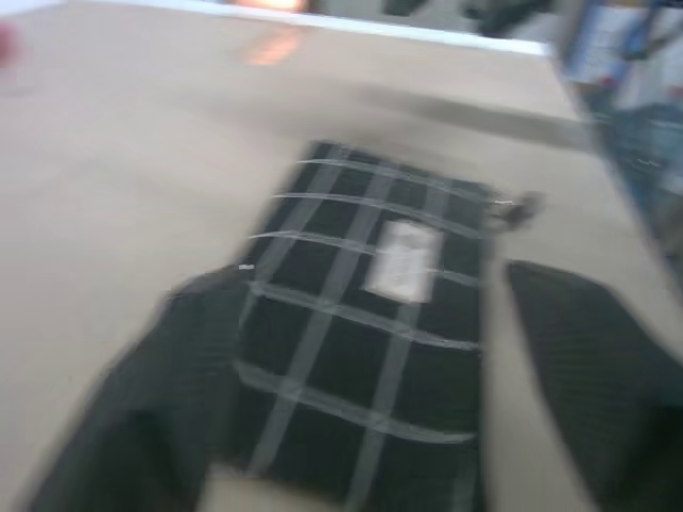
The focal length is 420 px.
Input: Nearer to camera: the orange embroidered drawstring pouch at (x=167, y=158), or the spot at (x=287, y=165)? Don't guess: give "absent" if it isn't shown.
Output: absent
Input: Camera-to-spot at (x=667, y=267) range?
Output: 24.2 cm
